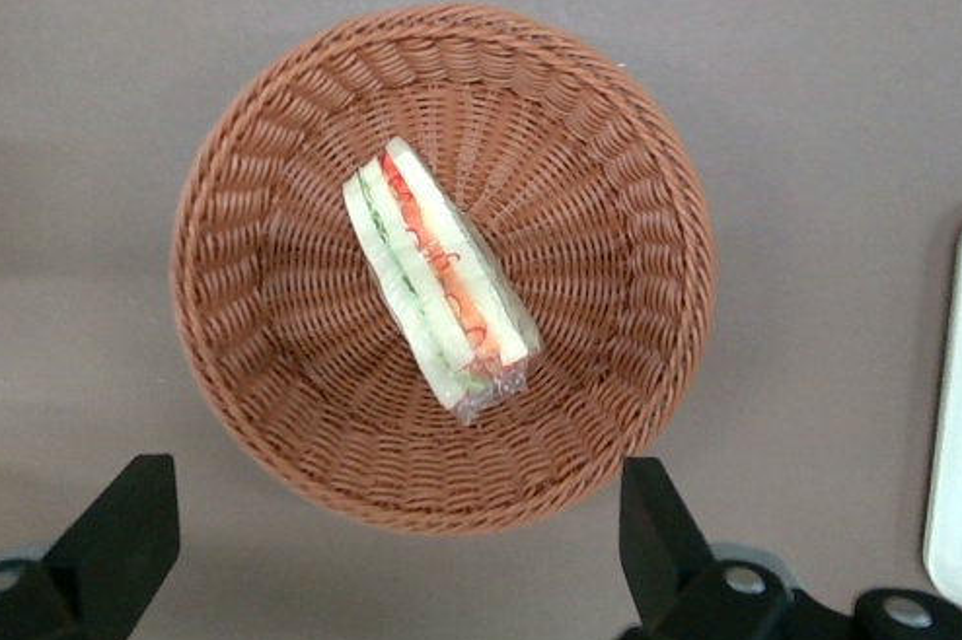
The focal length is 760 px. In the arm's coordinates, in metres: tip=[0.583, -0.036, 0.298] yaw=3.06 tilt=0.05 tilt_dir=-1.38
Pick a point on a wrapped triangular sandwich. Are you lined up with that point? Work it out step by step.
Wrapped triangular sandwich: at (435, 275)
Where the gripper would land: (439, 285)
Gap right in the picture ~ -0.001 m
Gap up in the picture ~ 0.005 m
Picture right, in the arm's axes = (cos(yaw), sin(yaw)) = (cos(3.06), sin(3.06)) = (-0.997, 0.082)
Picture up, in the arm's axes = (-sin(yaw), cos(yaw)) = (-0.082, -0.997)
Move = gap right * picture right + gap up * picture up = -0.001 * (-0.997, 0.082) + 0.005 * (-0.082, -0.997) = (0.001, -0.005) m
Target = tip + move = (0.583, -0.036) + (0.001, -0.005) = (0.584, -0.041) m
Distance to move = sqrt(0.001**2 + (-0.005)**2) = 0.005 m
Lined up (within 0.02 m)? 0.005 < 0.02, so yes
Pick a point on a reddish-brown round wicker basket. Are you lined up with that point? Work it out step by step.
Reddish-brown round wicker basket: at (252, 314)
Where the gripper would land: (439, 285)
Gap right in the picture ~ -0.115 m
Gap up in the picture ~ -0.031 m
Picture right, in the arm's axes = (cos(yaw), sin(yaw)) = (cos(3.06), sin(3.06)) = (-0.997, 0.082)
Picture up, in the arm's axes = (-sin(yaw), cos(yaw)) = (-0.082, -0.997)
Move = gap right * picture right + gap up * picture up = -0.115 * (-0.997, 0.082) + (-0.031) * (-0.082, -0.997) = (0.117, 0.021) m
Target = tip + move = (0.583, -0.036) + (0.117, 0.021) = (0.700, -0.015) m
Distance to move = sqrt(0.117**2 + 0.021**2) = 0.119 m
Lined up (within 0.02 m)? 0.119 >= 0.02, so no
